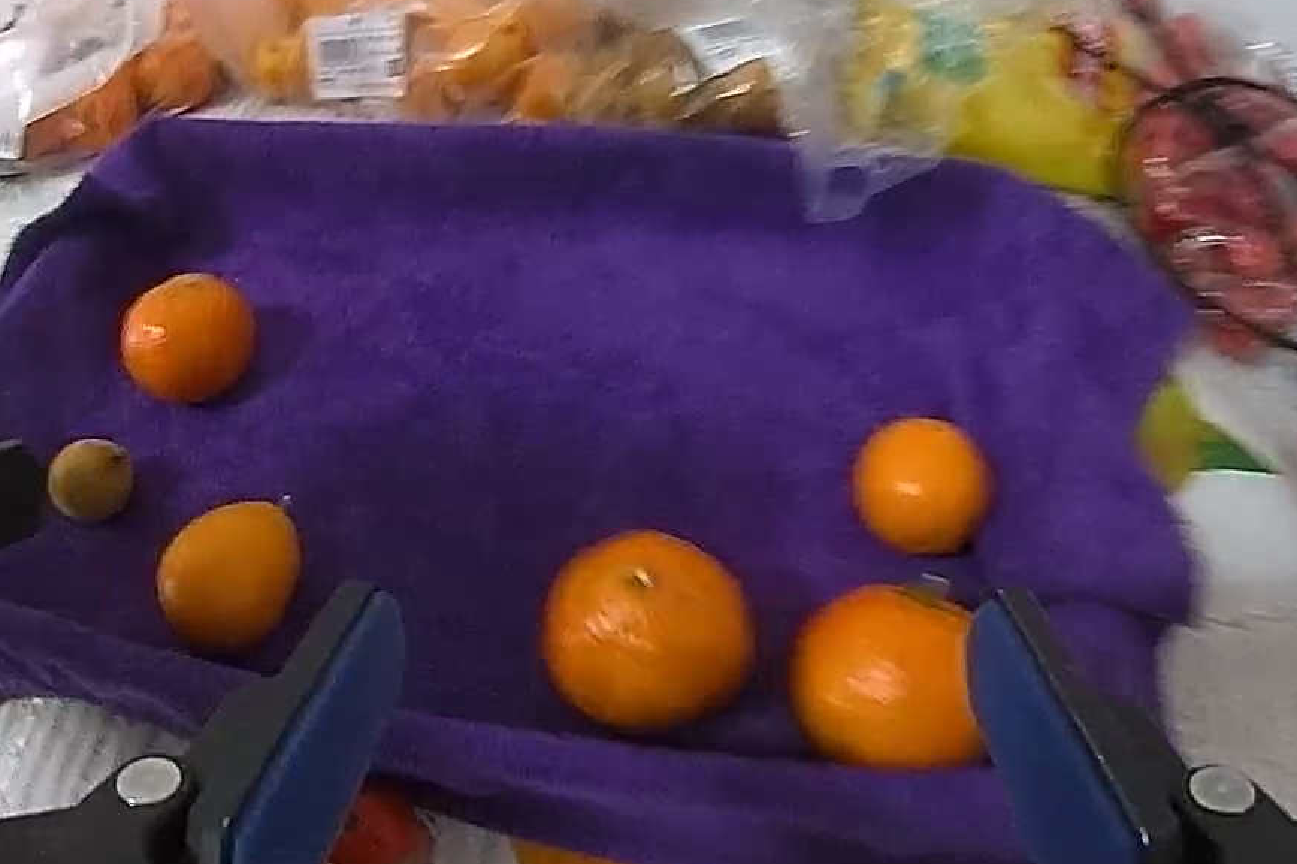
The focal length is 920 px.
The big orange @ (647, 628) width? 44 millimetres
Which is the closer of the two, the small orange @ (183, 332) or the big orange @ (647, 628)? the big orange
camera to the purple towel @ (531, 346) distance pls 280 millimetres
